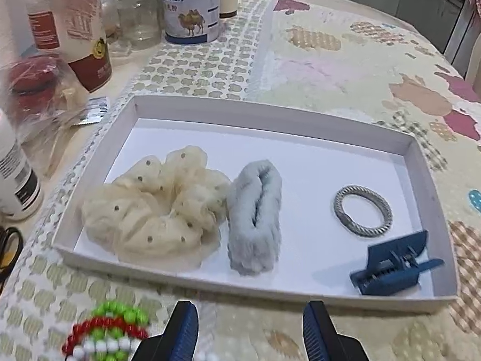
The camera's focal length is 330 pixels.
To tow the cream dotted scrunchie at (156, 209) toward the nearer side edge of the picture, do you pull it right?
no
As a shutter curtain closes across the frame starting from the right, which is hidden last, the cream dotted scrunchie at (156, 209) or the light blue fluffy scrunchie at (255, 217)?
the cream dotted scrunchie
